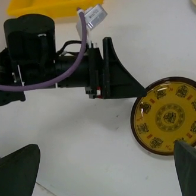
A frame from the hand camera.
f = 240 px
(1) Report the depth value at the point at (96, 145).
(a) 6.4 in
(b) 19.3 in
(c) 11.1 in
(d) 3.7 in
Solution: b
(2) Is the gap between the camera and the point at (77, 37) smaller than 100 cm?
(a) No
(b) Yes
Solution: b
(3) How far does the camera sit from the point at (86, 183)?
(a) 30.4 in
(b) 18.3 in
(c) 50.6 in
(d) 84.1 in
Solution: b
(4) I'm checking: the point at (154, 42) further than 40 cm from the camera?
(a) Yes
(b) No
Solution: a
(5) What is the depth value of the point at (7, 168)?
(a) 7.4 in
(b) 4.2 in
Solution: b
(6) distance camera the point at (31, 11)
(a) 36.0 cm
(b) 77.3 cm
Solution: b
